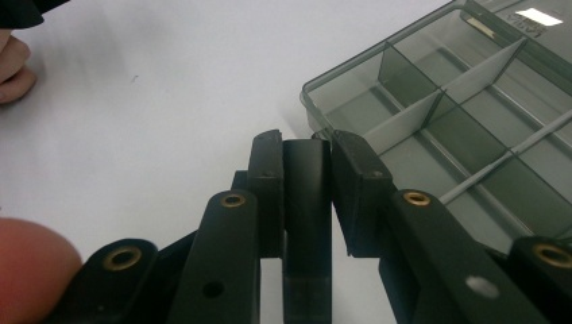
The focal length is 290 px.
What distance separates the surface at (x=279, y=286) from the camera? Round it. Don't use digits.
Seven inches.
What depth would a depth sensor at the camera report for the surface at (x=176, y=104)? Round it. Don't use digits.
Nine inches.
What is the Euclidean distance between the surface at (x=176, y=104) and the surface at (x=57, y=220)? Round it. Don't use digits.
Five inches.
Find the distance between the surface at (x=313, y=128) and the camera. Round it. Don't use digits.
Eight inches.
Which object has the greater depth, the surface at (x=57, y=220) or the surface at (x=135, y=57)?
The surface at (x=135, y=57).
The surface at (x=297, y=151) and the surface at (x=399, y=299): which is further from the camera?
The surface at (x=297, y=151).
